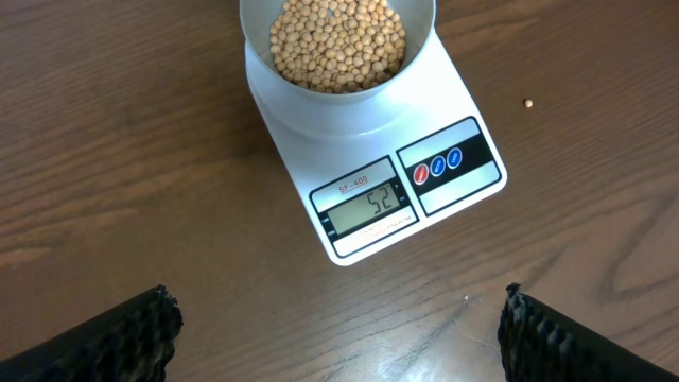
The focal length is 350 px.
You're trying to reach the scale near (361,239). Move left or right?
Right
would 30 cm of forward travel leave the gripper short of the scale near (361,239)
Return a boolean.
False
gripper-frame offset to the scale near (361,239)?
Right by 1.4 cm, down by 7.3 cm, forward by 14.5 cm
